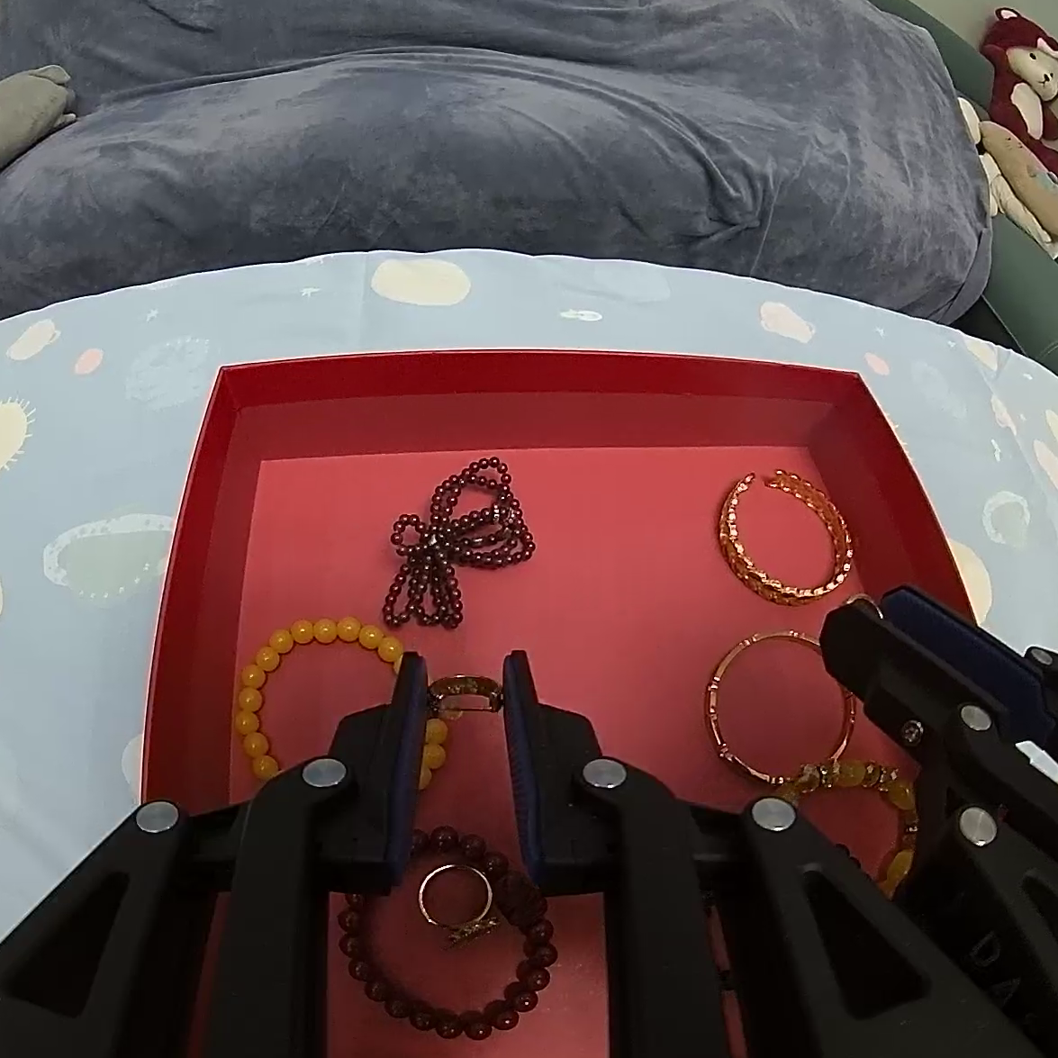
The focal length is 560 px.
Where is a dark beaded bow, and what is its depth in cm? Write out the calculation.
Position in the image: (493, 537)
Edge pixels: (382, 614), (512, 492)
Span in pixels = √((512 - 382)² + (614 - 492)²) = 178 px
True span ≈ 5.9 cm
Distance = focal length × true span / span in pixels = 560 × 5.9 / 178 = 18.6 cm
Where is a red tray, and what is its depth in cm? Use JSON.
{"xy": [623, 452], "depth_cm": 20.6}
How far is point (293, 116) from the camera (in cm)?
53.9
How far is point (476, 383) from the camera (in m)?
0.18
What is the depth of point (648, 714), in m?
0.16
